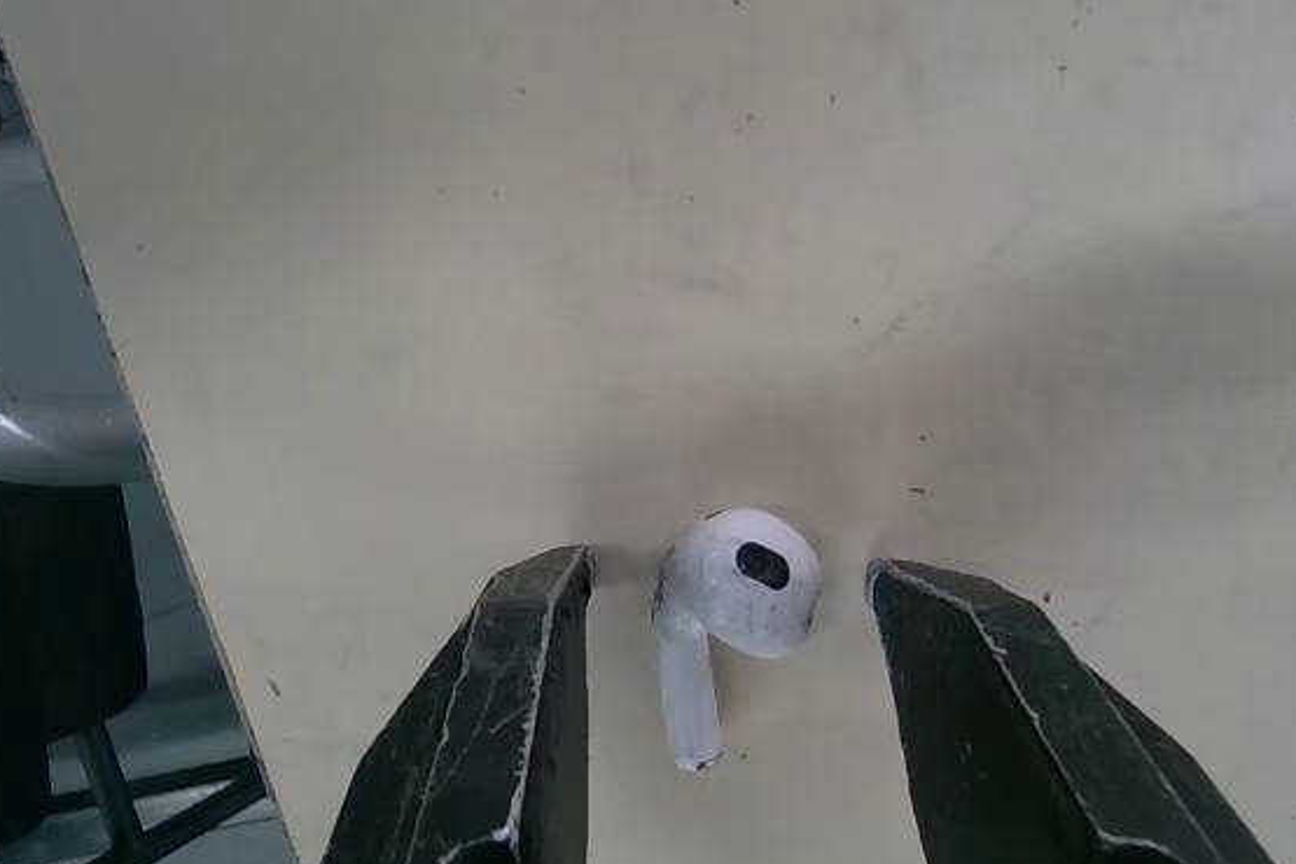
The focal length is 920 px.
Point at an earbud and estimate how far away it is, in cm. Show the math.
Pixel: (739, 577)
Opposite edges: (660, 701), (786, 526)
Size in the image = √((786 − 660)² + (701 − 526)²) = 216 px
Real size ≈ 2.4 cm
Depth = focal length × real size ÷ size in the image = 920 × 2.4 ÷ 216 = 10.2 cm
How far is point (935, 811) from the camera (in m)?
0.083
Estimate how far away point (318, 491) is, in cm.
9.9
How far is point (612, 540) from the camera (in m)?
0.099
